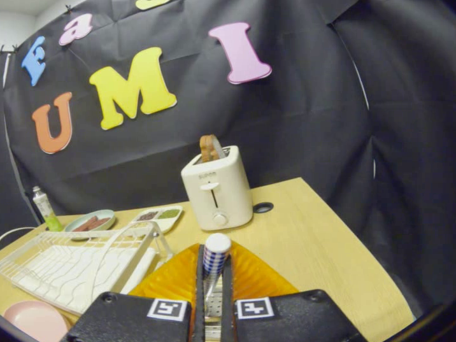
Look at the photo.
Which sideways nudge to the green bottle located at <51, 228> is the risky one with the white toaster located at <215, 180> nearby, right or left from the camera's view? -> Right
Which side edge of the image, right or left, would the green bottle located at <51, 228> reach first if pushed sideways along the shortest route out? -> Left
